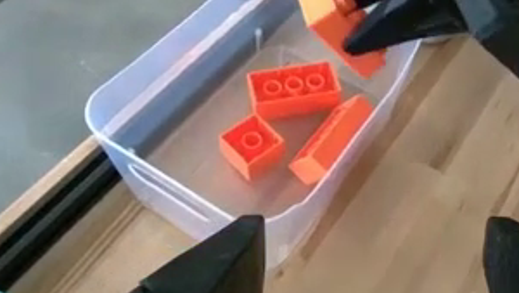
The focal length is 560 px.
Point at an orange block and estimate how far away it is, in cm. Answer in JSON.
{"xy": [313, 162], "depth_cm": 37.2}
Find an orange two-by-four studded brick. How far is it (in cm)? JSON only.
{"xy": [293, 91], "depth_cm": 40.9}
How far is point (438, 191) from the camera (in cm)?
40.0
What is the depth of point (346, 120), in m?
0.395
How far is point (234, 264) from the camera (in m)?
0.081
